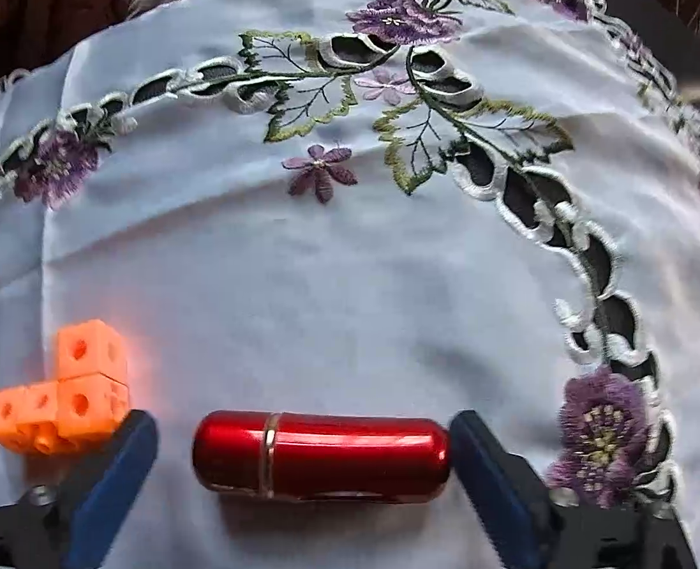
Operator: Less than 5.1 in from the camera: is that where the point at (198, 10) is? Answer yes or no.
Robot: No.
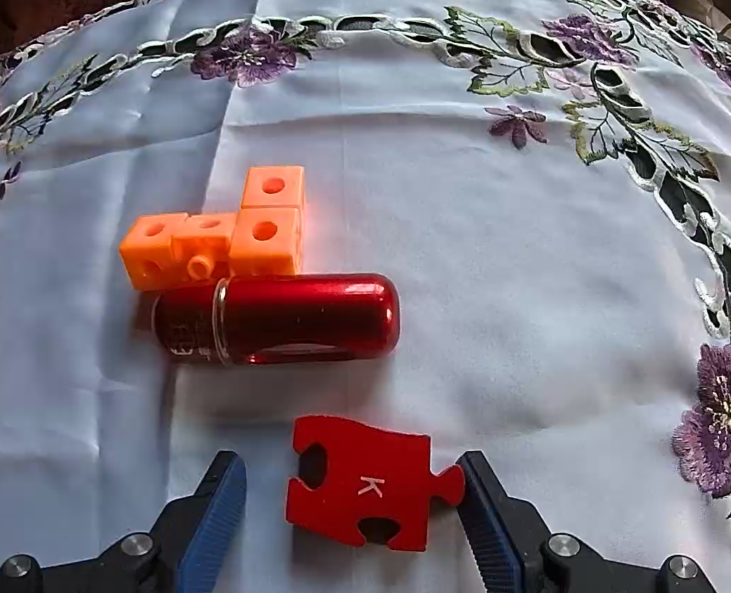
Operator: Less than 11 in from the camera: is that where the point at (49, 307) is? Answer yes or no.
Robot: Yes.
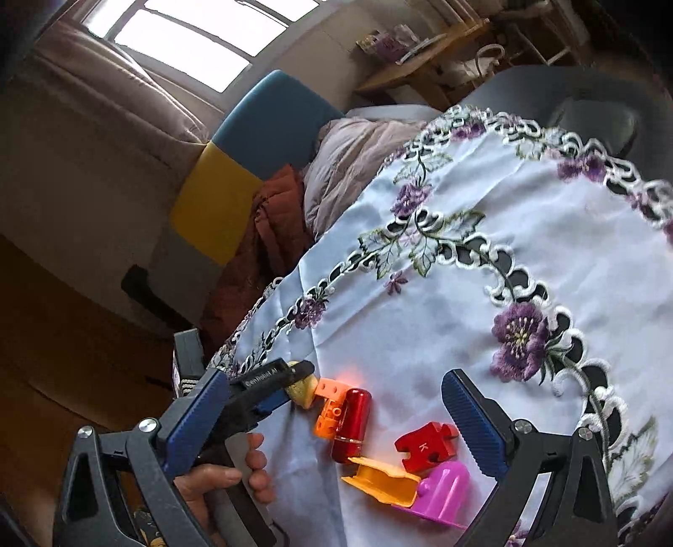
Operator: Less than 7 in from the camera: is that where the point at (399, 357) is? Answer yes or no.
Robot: No.
